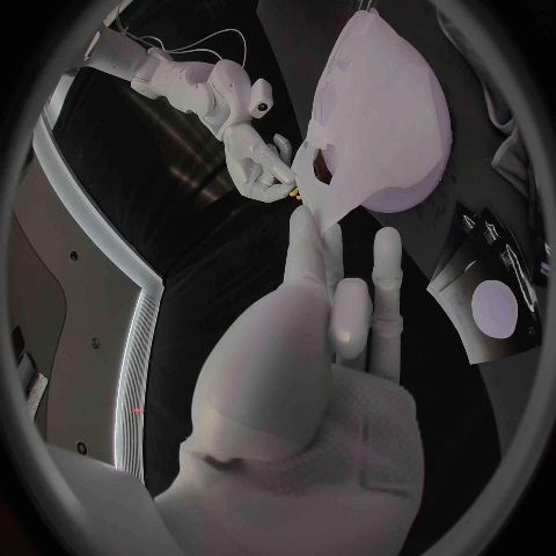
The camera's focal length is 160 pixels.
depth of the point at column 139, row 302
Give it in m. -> 1.073 metres
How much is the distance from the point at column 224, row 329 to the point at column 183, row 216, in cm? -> 88.5 centimetres
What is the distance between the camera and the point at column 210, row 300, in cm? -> 96.4 centimetres
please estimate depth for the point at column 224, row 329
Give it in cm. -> 82.2 centimetres
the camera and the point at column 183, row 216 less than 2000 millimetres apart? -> yes
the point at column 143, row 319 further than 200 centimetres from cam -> no
